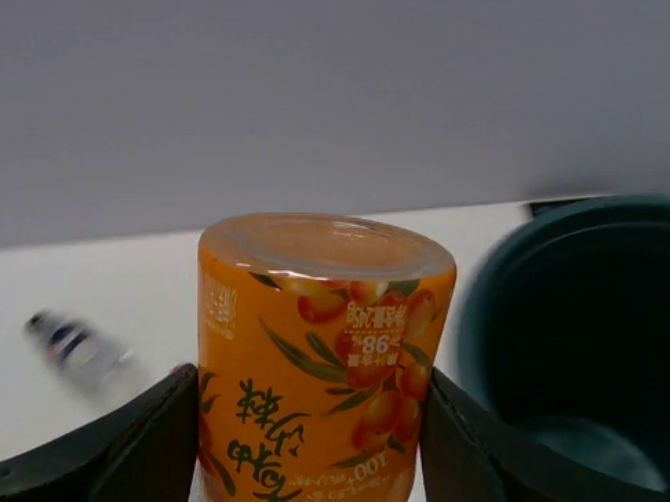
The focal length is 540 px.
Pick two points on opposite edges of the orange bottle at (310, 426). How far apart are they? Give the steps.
Physical size ≈ 5.3 cm
Edges: (200, 426), (419, 426)
Apparent size = 419 − 200 = 219 px
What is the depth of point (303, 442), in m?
0.118
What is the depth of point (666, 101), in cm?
56.8
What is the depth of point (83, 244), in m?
0.706
